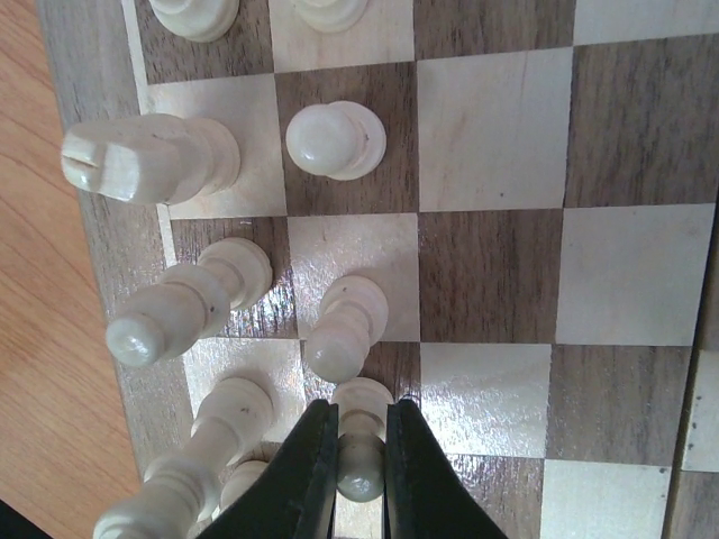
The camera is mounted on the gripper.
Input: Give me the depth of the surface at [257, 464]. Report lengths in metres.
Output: Around 0.120 metres
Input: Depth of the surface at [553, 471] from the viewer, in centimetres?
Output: Around 10.7 centimetres
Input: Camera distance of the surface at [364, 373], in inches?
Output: Around 4.3 inches
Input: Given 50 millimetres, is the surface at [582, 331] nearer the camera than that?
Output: No
